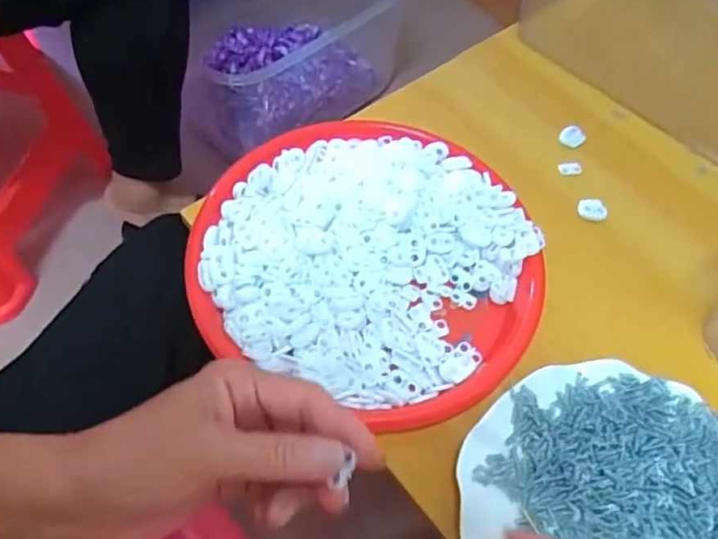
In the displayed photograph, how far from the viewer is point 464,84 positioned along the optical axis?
0.503m

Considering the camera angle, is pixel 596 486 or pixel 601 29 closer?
pixel 596 486

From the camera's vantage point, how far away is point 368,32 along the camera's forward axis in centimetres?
105.2

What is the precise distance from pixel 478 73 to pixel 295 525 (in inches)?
24.85

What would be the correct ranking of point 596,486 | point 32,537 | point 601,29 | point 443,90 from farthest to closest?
point 601,29
point 443,90
point 596,486
point 32,537

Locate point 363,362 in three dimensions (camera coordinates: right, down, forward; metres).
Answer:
(0.003, 0.059, 0.366)

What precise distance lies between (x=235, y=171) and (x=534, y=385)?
250 millimetres

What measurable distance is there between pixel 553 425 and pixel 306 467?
0.572ft

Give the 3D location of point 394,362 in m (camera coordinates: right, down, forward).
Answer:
(0.023, 0.060, 0.367)

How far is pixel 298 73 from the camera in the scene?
3.192 ft

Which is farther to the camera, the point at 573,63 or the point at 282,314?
the point at 573,63

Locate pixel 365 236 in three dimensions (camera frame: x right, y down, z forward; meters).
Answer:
(0.005, -0.023, 0.396)

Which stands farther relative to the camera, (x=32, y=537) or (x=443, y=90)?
(x=443, y=90)

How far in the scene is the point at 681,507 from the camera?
12.77 inches

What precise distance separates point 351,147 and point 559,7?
287 mm

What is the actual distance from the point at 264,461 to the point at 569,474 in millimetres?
193

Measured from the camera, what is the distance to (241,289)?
1.248 feet

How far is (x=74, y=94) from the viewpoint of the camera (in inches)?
39.18

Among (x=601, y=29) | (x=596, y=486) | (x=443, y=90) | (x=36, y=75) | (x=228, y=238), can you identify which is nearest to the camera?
(x=596, y=486)

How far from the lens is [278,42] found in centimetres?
103.2

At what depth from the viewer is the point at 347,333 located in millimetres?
374

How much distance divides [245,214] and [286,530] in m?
0.562

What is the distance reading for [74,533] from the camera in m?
0.237
